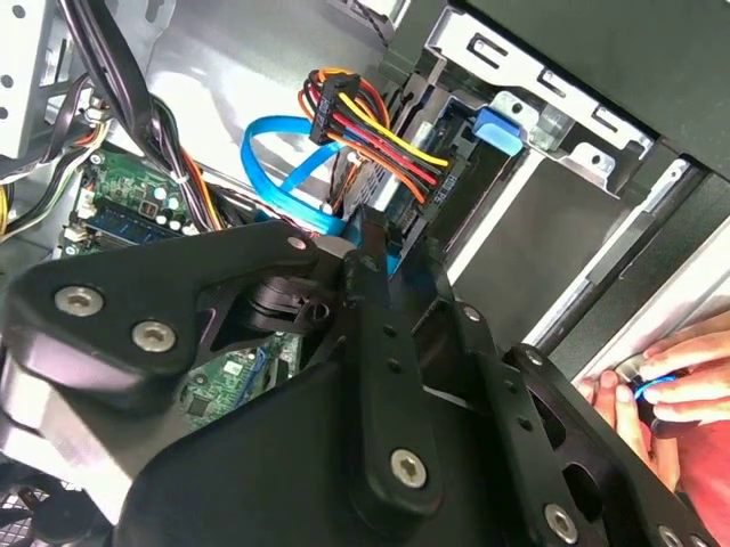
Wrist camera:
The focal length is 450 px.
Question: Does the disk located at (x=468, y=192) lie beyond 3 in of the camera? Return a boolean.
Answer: True

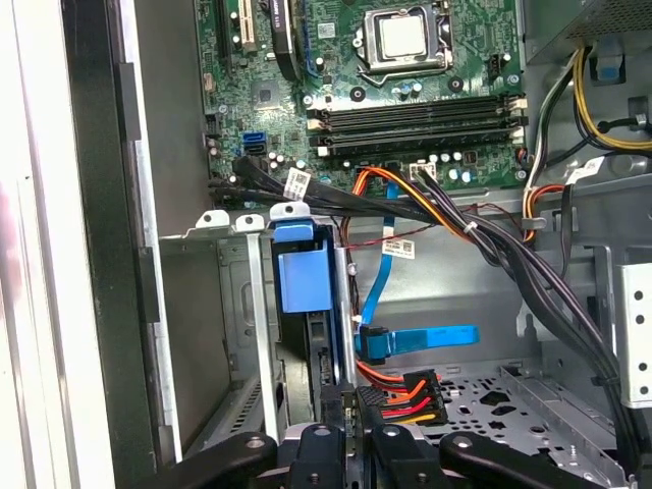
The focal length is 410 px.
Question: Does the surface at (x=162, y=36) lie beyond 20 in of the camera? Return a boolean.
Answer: False

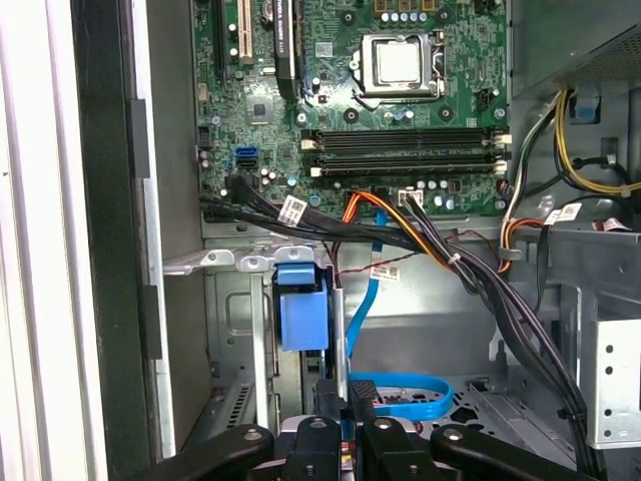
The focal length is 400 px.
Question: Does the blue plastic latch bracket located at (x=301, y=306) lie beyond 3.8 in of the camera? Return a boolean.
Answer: True

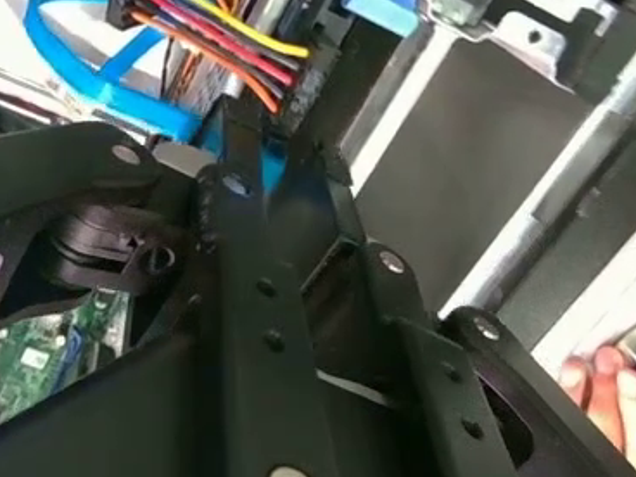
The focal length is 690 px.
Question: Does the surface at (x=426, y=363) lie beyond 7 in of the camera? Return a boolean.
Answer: False

